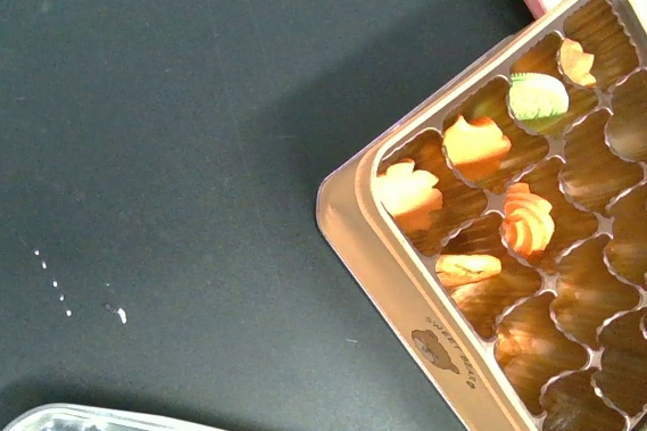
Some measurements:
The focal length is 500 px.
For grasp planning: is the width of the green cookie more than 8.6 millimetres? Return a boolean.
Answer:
True
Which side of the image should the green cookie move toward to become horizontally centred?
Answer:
Left
